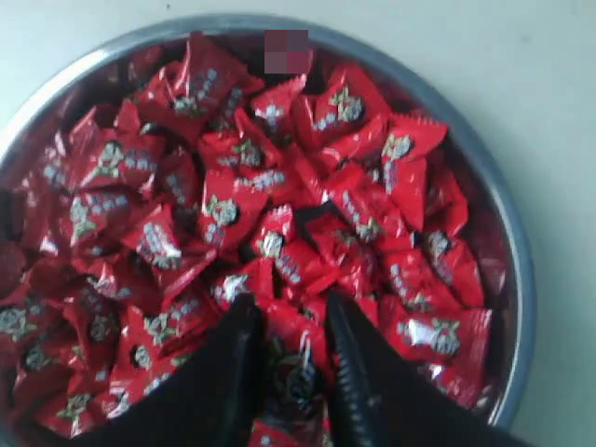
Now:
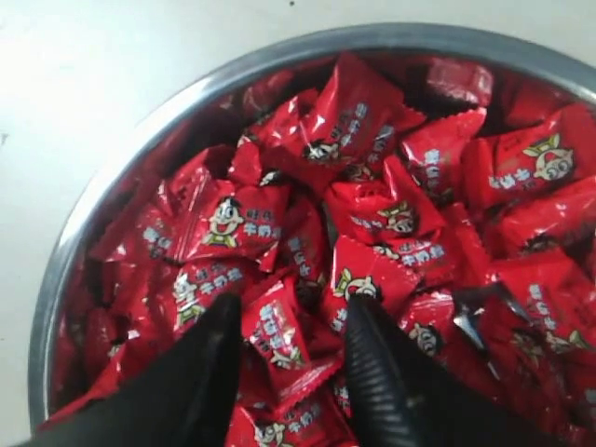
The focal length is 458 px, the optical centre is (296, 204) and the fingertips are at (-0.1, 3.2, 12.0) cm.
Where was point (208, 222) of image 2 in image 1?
[97, 160]
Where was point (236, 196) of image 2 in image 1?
[118, 139]
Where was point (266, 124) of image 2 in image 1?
[144, 90]
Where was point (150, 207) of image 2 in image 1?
[48, 149]
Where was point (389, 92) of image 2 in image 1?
[234, 63]
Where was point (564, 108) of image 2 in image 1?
[348, 68]
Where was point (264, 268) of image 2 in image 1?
[145, 195]
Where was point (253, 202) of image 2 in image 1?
[133, 144]
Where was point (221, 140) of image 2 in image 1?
[109, 103]
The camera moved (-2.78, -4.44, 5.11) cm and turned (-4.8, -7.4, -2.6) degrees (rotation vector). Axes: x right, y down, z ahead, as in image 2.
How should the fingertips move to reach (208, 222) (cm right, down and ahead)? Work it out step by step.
Match in image 1: (97, 160)
Lens distortion: small
Corrected for the turn = (97, 160) rotated by (4.8, 7.4, 2.6) degrees = (165, 116)
Parallax in y = 116 − 222 = -106 px
Pixels from centre = 116 − 204 = -88 px
Depth = (focal length × move down − pixels from centre × move ahead) / parallax = (458 × (-4.44) − (-88) × 5.11) / (-106) = (-2033.52 − (-449.68)) / (-106) = -1583.84 / (-106) = 14.9 cm
Right of the camera = (x − centre x) × depth / focal length = (208 − 296) × 14.9 / 458 = -2.9 cm
Down from the camera = (y − centre y) × depth / focal length = (222 − 204) × 14.9 / 458 = 0.6 cm
Offset = (right, down, depth) − fingertips = (-2.9, 0.6, 14.9) − (-0.1, 3.2, 12.0) = (-2.8, -2.6, 2.9) cm
Would closing now pinch that exact spot? no
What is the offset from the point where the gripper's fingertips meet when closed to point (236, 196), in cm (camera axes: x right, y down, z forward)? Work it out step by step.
Match in image 1: (118, 139)
Lens distortion: small
Corrected for the turn = (118, 139) rotated by (4.8, 7.4, 2.6) degrees = (185, 96)
Parallax in y = 96 − 196 = -100 px
Pixels from centre = 96 − 204 = -108 px
Depth = (focal length × move down − pixels from centre × move ahead) / parallax = (458 × (-4.44) − (-108) × 5.11) / (-100) = (-2033.52 − (-551.88)) / (-100) = -1481.64 / (-100) = 14.8 cm
Right of the camera = (x − centre x) × depth / focal length = (236 − 296) × 14.8 / 458 = -1.9 cm
Down from the camera = (y − centre y) × depth / focal length = (196 − 204) × 14.8 / 458 = -0.3 cm
Offset = (right, down, depth) − fingertips = (-1.9, -0.3, 14.8) − (-0.1, 3.2, 12.0) = (-1.8, -3.5, 2.8) cm
Would closing now pinch that exact spot? no
